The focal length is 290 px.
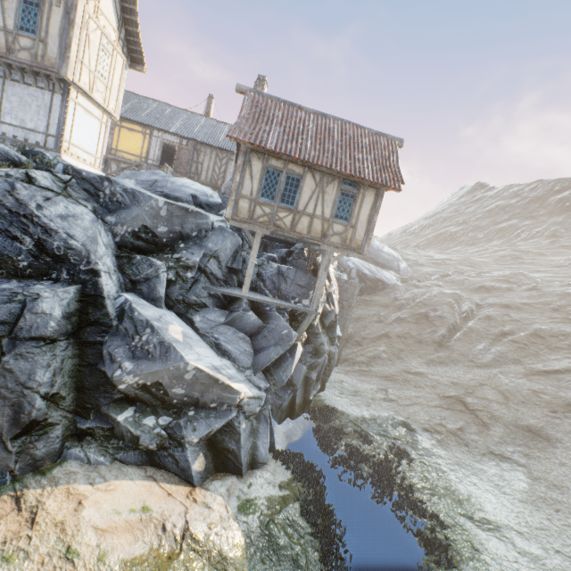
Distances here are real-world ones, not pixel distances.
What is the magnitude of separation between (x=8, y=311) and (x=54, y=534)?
16.4 ft

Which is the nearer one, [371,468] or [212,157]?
[371,468]

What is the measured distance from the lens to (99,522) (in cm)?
681

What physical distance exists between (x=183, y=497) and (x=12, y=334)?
6.38 meters

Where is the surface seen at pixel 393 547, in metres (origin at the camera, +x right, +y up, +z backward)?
(3.72, -9.07, -9.89)

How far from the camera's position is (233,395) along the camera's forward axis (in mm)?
10336

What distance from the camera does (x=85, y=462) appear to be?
26.0ft

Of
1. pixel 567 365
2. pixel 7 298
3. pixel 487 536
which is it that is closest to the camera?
pixel 7 298

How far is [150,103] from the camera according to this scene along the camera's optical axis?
23.4 meters

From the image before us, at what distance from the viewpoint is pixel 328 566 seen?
867 centimetres

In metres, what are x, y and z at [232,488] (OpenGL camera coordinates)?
(-1.79, -6.84, -9.62)

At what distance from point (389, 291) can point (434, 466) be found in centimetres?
2586

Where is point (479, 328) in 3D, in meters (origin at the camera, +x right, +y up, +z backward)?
(19.31, -4.31, -28.41)

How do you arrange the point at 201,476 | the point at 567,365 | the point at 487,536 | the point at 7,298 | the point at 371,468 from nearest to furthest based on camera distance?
the point at 7,298 → the point at 201,476 → the point at 487,536 → the point at 371,468 → the point at 567,365

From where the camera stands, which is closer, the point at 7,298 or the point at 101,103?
the point at 7,298

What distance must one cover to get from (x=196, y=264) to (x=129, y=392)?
525 cm

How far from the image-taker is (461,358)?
25.3 m

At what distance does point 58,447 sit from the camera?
7566mm

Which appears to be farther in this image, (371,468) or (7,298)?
(371,468)

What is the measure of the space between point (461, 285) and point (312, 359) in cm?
3346

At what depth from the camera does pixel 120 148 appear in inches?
851

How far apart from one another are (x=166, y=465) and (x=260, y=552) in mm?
3727

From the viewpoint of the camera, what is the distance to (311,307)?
13.2 meters
